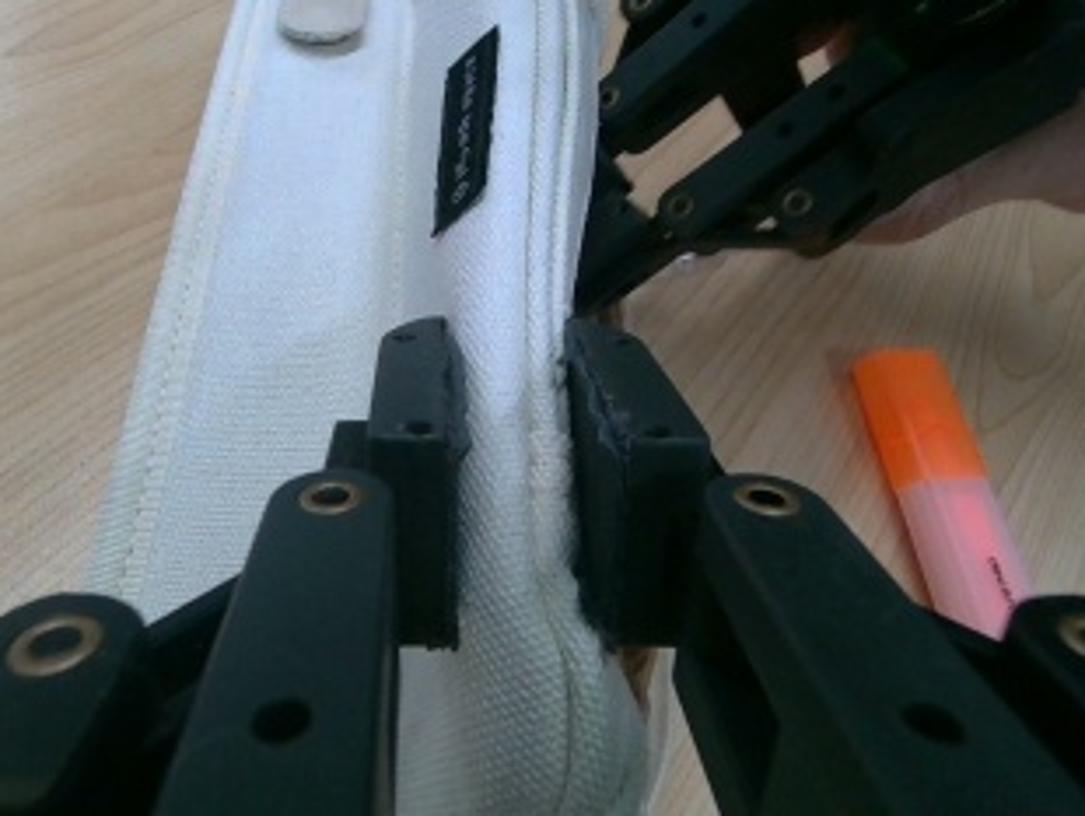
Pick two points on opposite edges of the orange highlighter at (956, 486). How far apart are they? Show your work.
True size ≈ 2.3 cm
Opposite edges: (901, 507), (986, 475)
Size in the image = √((986 - 901)² + (507 - 475)²) = 91 px
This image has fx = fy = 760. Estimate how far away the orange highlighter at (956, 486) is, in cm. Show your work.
Distance from the camera = focal length · true size / size in the image = 760 · 2.3 / 91 = 19.2 cm
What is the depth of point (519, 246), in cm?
12.0
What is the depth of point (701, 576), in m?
0.077
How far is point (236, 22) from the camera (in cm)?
22.1
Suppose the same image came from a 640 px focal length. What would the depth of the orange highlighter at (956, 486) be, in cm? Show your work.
Distance from the camera = focal length · true size / size in the image = 640 · 2.3 / 91 = 16.2 cm
